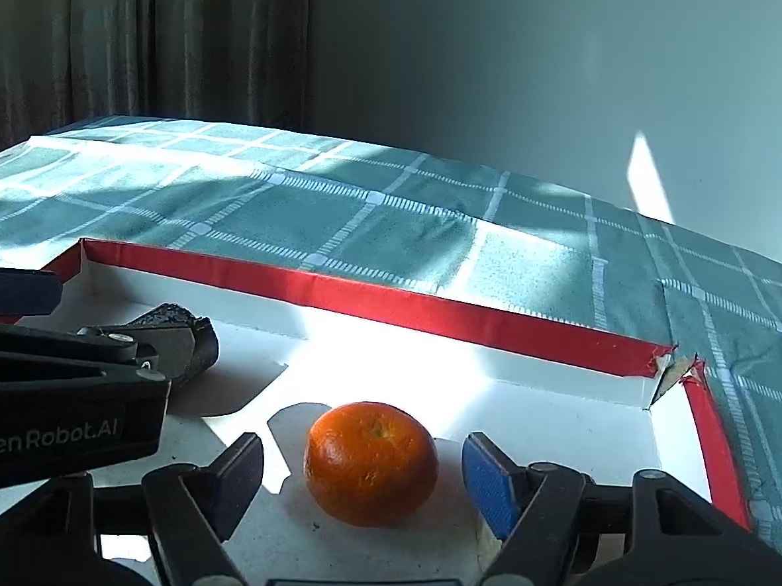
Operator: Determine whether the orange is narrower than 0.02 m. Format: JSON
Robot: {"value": false}
